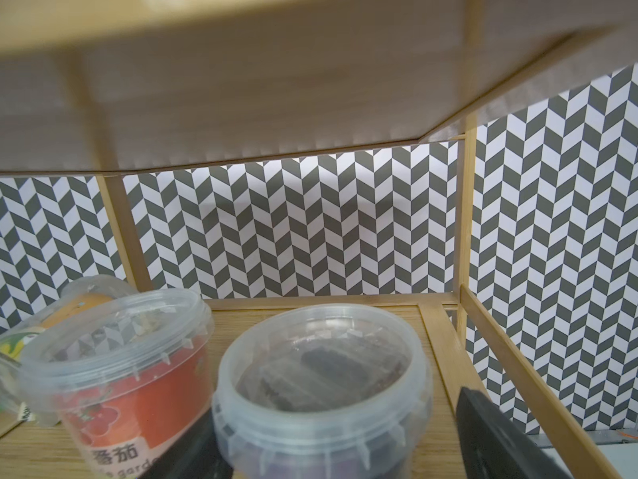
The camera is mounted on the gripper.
lens-to-red tomato tub at (123,373) distance (cm):
11
depth to the point at (212,169) (cm):
38
depth reading for the point at (436,253) (cm):
39
